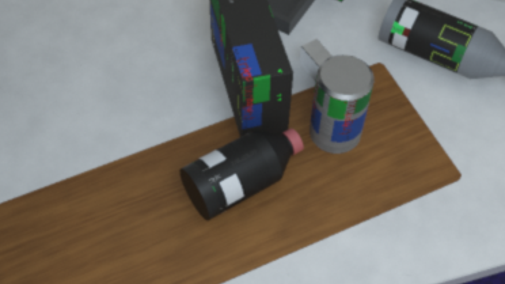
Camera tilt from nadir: 33°
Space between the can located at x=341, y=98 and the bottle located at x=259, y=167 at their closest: 2.8 cm
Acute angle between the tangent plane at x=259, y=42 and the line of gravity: 90°
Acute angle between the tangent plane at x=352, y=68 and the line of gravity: 90°
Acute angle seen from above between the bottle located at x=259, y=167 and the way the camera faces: 56°
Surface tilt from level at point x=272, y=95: 90°
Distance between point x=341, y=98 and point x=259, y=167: 12.2 cm
